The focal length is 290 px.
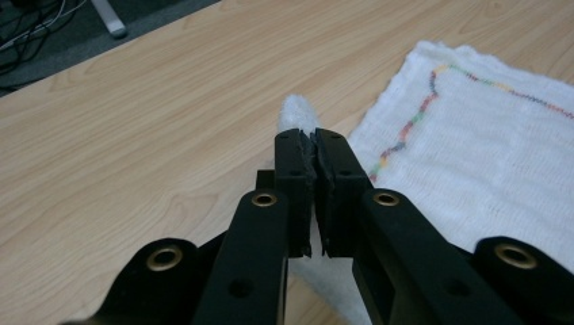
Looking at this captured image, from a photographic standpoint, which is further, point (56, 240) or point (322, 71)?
point (322, 71)

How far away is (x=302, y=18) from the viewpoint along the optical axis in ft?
0.90

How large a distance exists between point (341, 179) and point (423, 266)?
3.3 centimetres

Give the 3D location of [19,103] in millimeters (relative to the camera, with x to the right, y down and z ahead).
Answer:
(-204, -45, 223)

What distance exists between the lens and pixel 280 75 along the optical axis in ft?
0.77

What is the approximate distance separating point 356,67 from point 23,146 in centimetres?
25.1

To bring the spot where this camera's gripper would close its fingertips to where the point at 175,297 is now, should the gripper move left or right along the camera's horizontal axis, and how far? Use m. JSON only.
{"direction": "left", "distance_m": 0.030}

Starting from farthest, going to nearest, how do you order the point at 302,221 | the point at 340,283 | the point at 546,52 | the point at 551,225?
the point at 546,52 > the point at 551,225 > the point at 340,283 > the point at 302,221

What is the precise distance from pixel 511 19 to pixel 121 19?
159.4 cm

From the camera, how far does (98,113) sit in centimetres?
21.6

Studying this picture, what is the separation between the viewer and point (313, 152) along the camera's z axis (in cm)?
10.8

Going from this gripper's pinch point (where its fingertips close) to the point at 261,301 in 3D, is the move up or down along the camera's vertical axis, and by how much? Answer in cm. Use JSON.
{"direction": "down", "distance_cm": 1.6}

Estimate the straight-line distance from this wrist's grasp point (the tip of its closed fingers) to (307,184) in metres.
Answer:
0.03

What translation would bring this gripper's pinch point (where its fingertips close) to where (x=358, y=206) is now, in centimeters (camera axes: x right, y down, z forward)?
(0.9, 0.6, -3.2)

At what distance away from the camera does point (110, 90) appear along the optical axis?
22.9cm

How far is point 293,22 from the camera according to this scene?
0.27m

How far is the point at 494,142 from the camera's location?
195 mm

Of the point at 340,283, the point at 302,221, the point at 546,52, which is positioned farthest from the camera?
the point at 546,52

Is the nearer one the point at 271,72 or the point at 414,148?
the point at 414,148

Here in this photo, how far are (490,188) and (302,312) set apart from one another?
0.440 feet

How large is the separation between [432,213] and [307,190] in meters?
0.12

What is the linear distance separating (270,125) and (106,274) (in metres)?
0.13

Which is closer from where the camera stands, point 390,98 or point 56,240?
point 56,240

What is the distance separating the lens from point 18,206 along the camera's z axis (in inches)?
7.00

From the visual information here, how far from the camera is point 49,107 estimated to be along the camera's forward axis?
221mm

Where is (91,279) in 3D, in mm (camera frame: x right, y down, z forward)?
(-103, 63, 155)

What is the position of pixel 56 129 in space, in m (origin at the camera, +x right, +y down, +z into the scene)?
(-0.165, -0.023, 0.209)
